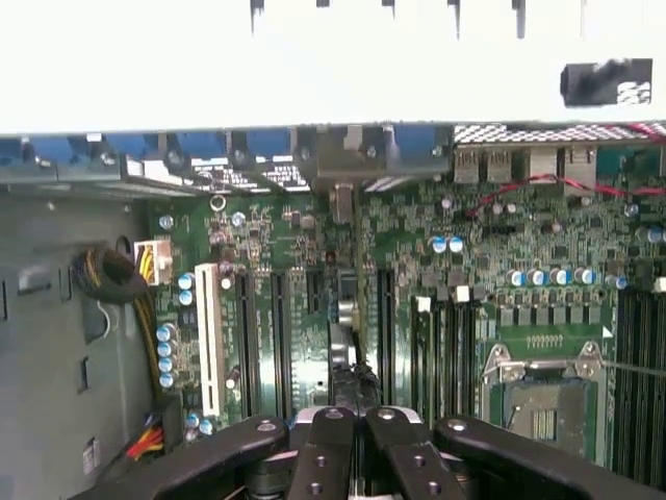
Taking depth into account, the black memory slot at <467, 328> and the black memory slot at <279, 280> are 11 cm apart.
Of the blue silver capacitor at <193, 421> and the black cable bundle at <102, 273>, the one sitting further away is the blue silver capacitor.
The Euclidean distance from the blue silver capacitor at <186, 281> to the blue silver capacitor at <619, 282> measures 25 cm.
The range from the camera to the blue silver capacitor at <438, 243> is 23 cm.
